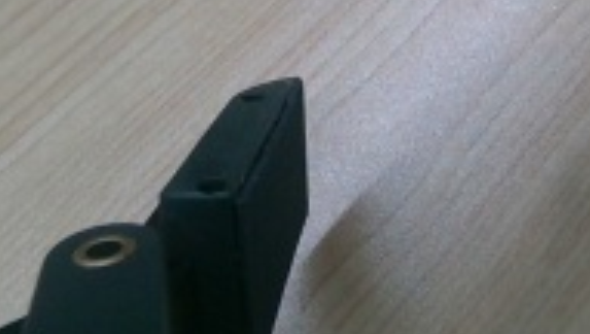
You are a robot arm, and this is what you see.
Query: Measure the spot at (285, 17) to the spot at (97, 128), straight line. I need it in millimeters. Just the number.
Result: 42
Query: Measure the spot at (239, 218) to the spot at (112, 180), straight line. I need it in millimeters. Just the number.
Result: 66
Query: Measure the spot at (304, 69) to the spot at (233, 304), straight line. I need it in millimeters. Just the number.
Result: 66
Query: How much farther off is the spot at (285, 17) than the spot at (233, 304)? I need it in millimeters. Just the number.
Result: 62
Query: Of the spot at (97, 282) and the spot at (97, 128), which lies nearer to the camera?
Result: spot at (97, 282)
Query: The spot at (304, 69) — depth? I need it in millimeters. Just the number.
Result: 130
